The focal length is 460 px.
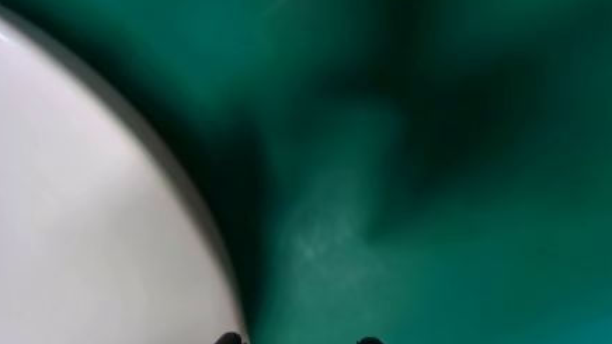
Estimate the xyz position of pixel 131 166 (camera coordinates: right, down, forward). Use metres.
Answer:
(-0.042, -0.001, 0.109)

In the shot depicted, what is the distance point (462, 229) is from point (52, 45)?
10.8 centimetres

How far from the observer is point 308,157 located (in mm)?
112

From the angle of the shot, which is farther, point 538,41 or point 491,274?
point 491,274

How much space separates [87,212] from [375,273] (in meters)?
0.08

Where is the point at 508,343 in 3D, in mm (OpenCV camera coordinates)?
(58, 49, 127)

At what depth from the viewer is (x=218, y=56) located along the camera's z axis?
0.11 meters

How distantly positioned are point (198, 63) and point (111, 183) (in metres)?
0.04

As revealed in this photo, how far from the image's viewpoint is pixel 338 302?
0.13 meters

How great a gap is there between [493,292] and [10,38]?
0.436ft

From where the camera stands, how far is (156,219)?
0.11 meters

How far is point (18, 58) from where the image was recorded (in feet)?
0.34

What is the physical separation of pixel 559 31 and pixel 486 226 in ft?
0.15

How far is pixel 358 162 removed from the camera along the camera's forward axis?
11.1 centimetres

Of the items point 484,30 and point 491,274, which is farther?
point 491,274

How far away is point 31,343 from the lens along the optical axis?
0.13 meters

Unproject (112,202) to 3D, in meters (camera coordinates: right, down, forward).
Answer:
(-0.048, 0.008, 0.113)

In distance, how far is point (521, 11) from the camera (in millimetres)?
93

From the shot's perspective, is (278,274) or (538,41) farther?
(278,274)

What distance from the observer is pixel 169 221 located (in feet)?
0.37

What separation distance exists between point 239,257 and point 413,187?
0.05 metres
